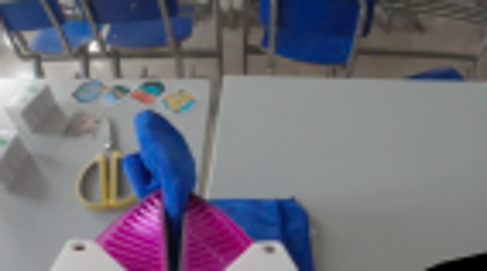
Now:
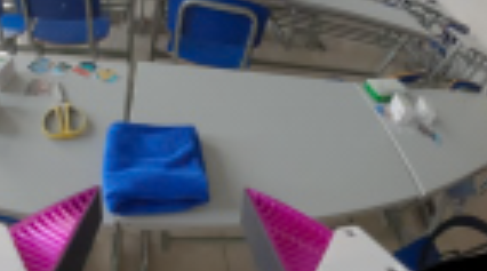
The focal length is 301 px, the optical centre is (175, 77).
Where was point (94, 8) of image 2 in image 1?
[170, 5]
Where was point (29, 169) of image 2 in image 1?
[56, 255]
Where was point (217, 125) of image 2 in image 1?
[342, 175]
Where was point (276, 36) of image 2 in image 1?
[374, 18]
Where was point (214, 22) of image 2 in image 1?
[315, 9]
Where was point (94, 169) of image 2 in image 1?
hidden
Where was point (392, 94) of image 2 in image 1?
out of view
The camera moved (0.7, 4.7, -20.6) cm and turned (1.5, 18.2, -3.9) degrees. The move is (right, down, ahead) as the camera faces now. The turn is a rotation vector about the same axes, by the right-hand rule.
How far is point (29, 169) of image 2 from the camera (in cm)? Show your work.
Same point in image 1: (56, 255)
Lens distortion: too large to triangulate
Depth by eye ~ 41.4 cm
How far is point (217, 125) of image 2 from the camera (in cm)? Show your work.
Same point in image 1: (342, 175)
Lens distortion: too large to triangulate
Depth by eye ~ 55.4 cm
